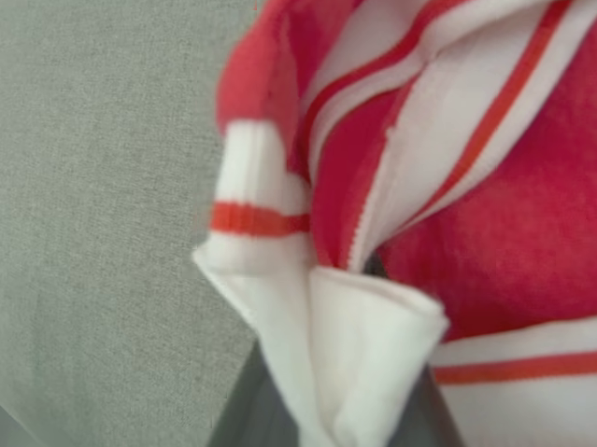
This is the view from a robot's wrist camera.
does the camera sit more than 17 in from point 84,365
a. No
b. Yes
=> a
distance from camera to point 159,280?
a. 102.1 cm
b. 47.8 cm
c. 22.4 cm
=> c
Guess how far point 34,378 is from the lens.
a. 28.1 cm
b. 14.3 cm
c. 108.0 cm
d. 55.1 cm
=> a
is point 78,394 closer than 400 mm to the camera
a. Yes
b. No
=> a
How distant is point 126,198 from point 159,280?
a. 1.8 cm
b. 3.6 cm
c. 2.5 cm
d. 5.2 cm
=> d
